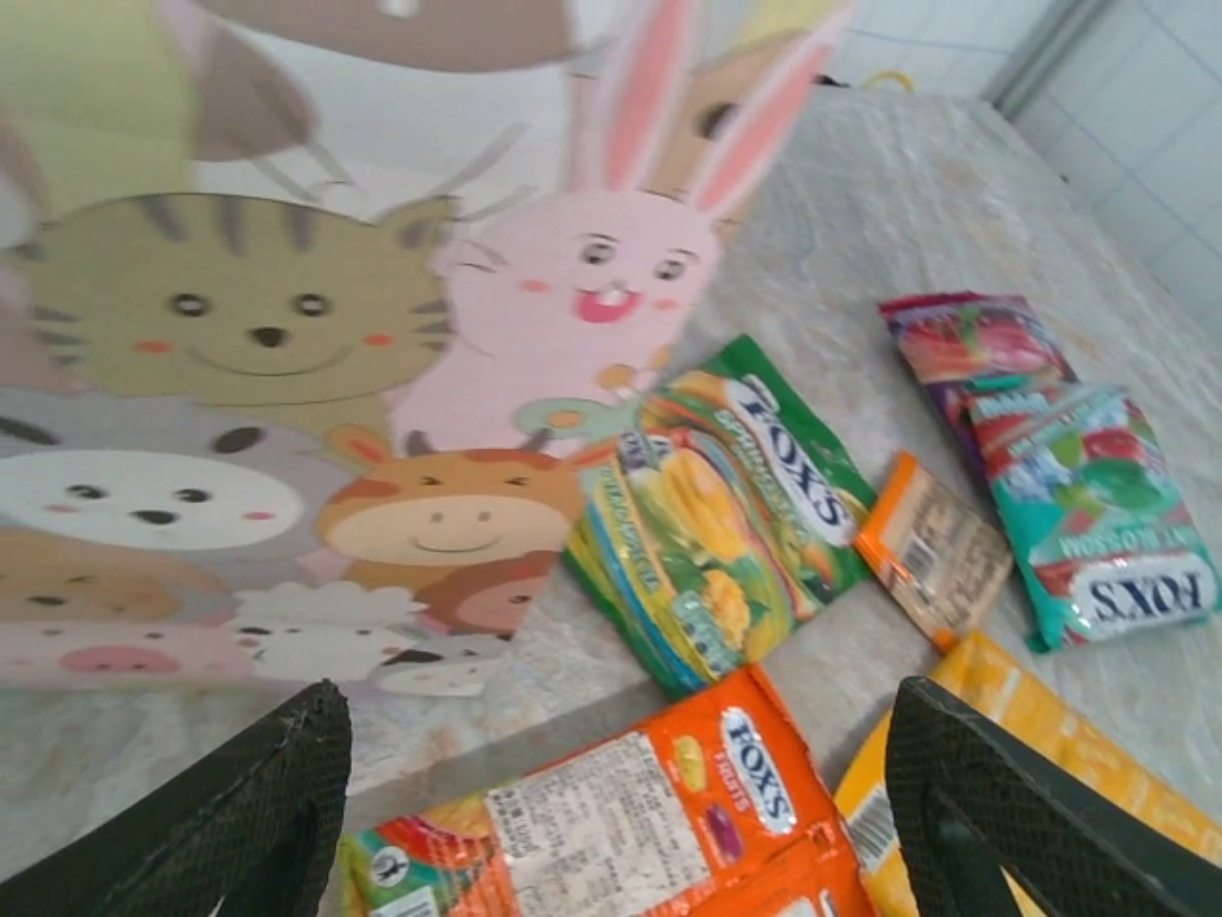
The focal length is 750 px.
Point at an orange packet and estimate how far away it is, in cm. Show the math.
Pixel: (940, 558)
Edges: (875, 508), (987, 606)
Apparent size = √((987 - 875)² + (606 - 508)²) = 149 px
Actual size ≈ 7.2 cm
Distance = focal length · actual size / apparent size = 750 · 7.2 / 149 = 36.2 cm
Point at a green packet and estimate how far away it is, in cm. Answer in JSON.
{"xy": [711, 545], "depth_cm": 30.0}
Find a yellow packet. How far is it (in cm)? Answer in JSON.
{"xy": [978, 673], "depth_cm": 32.2}
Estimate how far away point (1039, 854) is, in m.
0.063
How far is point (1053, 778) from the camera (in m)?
0.067
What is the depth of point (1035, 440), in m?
0.396
